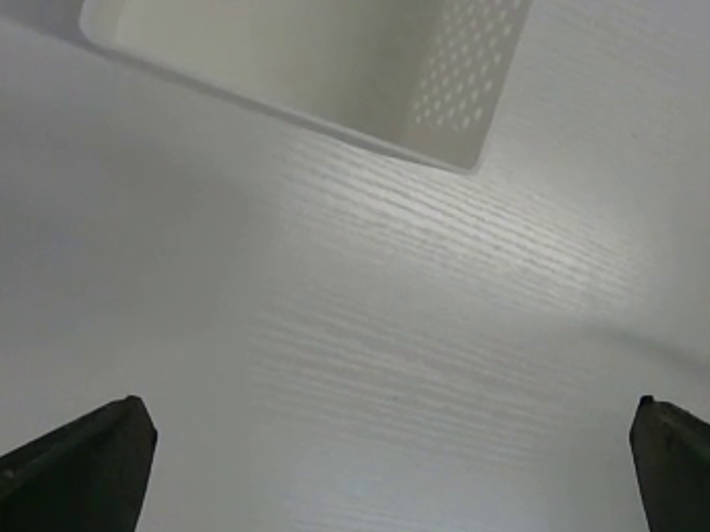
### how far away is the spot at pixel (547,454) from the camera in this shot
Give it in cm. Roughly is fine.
Close to 39 cm.

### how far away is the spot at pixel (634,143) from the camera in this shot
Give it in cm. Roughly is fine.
Close to 37 cm.

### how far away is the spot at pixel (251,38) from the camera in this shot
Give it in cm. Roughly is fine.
Close to 32 cm.

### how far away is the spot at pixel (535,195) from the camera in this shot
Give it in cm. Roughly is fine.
Close to 36 cm.

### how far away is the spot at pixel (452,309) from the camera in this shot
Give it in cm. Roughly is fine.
Close to 36 cm.

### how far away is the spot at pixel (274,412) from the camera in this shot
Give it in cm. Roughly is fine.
Close to 35 cm.

